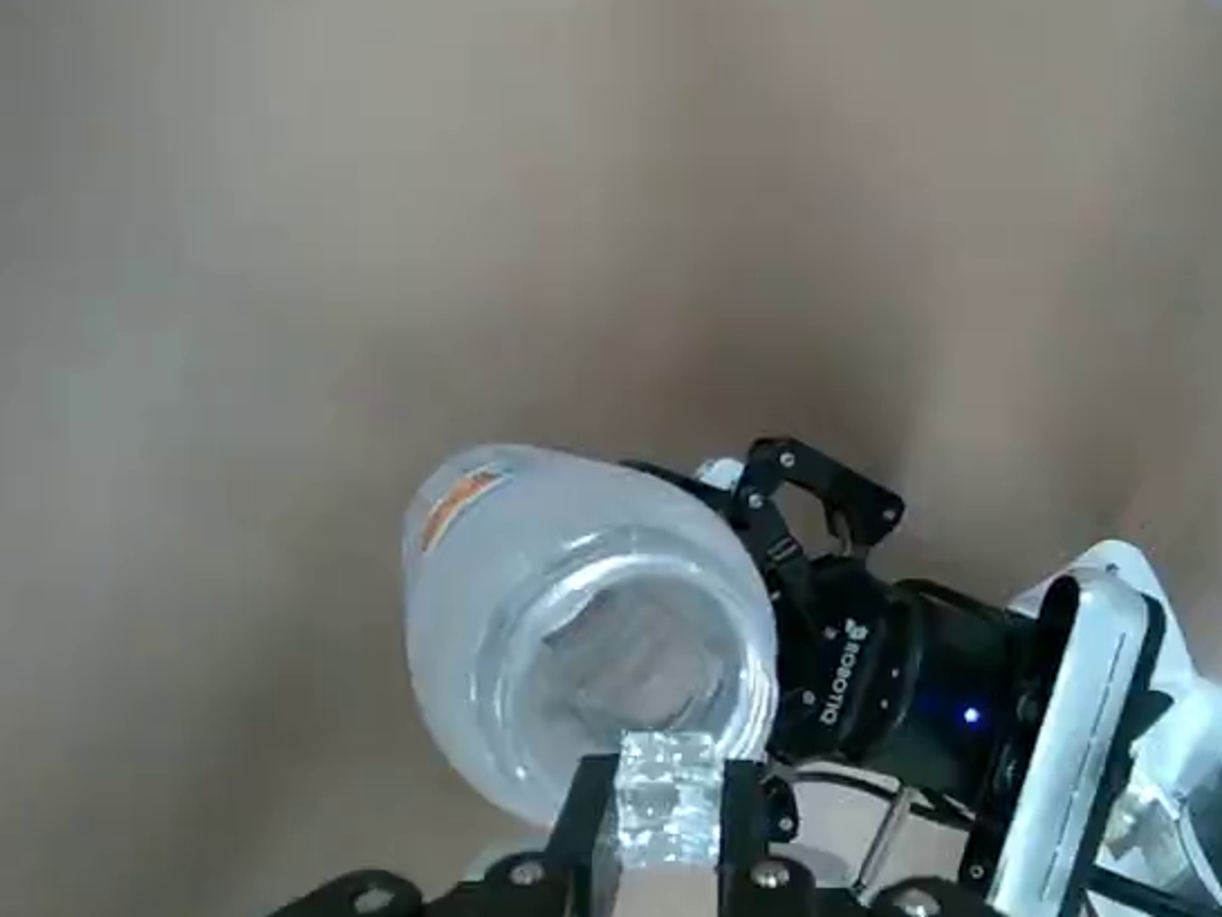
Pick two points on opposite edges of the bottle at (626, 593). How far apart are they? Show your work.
Actual size ≈ 8.4 cm
Opposite edges: (410, 672), (745, 551)
Apparent size = sqrt((745 - 410)^2 + (672 - 551)^2) = 356 px
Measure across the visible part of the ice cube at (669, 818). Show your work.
Actual size ≈ 2.2 cm
Opposite edges: (669, 734), (669, 866)
Apparent size = 866 - 734 = 132 px
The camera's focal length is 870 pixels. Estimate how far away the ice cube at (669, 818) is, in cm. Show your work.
Distance from the camera = focal length * actual size / apparent size = 870 * 2.2 / 132 = 14.5 cm
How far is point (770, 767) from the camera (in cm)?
33.4
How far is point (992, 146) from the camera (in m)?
0.461
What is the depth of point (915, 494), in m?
0.469
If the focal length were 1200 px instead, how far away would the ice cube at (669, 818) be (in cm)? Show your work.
Distance from the camera = focal length * actual size / apparent size = 1200 * 2.2 / 132 = 20.0 cm
